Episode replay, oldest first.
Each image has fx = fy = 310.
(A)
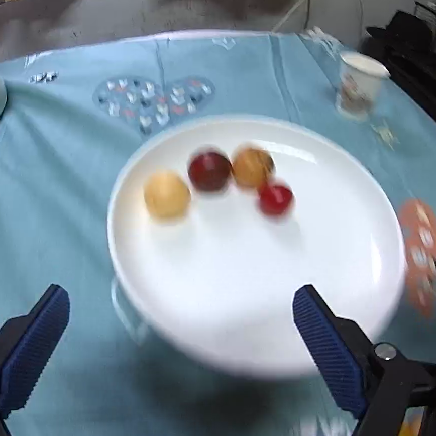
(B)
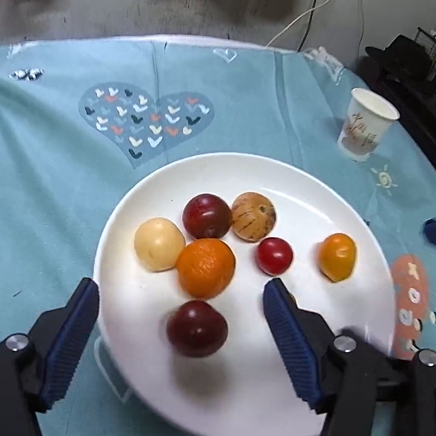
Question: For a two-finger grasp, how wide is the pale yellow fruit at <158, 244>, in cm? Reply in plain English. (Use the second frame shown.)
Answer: The width of the pale yellow fruit at <158, 244> is 3.7 cm.

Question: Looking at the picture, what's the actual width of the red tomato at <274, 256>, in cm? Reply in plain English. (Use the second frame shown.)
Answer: The width across the red tomato at <274, 256> works out to 3.1 cm.

